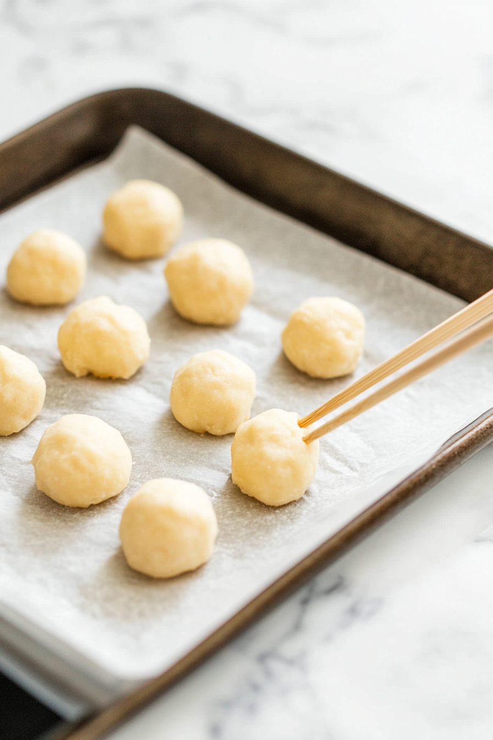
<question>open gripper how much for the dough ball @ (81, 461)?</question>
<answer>3.5 cm</answer>
